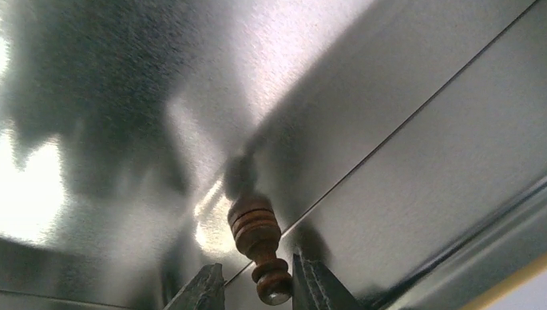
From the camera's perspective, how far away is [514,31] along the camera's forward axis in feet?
0.298

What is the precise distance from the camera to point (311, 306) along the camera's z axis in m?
0.072

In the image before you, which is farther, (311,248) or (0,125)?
(311,248)

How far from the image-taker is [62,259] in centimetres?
9.7

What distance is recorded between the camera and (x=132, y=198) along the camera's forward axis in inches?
3.61

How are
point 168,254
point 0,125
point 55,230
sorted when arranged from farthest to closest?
point 168,254 → point 55,230 → point 0,125

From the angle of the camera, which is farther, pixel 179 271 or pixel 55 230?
pixel 179 271

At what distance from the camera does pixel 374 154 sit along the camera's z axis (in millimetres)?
106

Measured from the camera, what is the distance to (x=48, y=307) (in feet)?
0.347

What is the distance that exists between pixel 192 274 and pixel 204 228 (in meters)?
0.024

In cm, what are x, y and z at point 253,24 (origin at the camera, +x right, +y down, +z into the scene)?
(-0.4, -2.8, 7.4)

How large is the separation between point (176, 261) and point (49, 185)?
0.048 m

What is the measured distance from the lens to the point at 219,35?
73mm

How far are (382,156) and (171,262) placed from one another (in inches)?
3.01

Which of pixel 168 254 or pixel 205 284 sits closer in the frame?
pixel 205 284

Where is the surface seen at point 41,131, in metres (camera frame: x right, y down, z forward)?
(-0.051, -0.005, 0.072)

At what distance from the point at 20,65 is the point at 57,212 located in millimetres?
41

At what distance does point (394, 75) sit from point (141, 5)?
0.065m

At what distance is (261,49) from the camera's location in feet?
0.256

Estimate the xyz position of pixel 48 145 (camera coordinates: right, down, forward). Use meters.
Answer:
(-0.051, -0.002, 0.075)

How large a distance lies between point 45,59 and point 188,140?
35mm

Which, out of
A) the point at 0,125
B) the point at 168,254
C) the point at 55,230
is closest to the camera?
the point at 0,125

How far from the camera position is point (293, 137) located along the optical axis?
0.315 feet
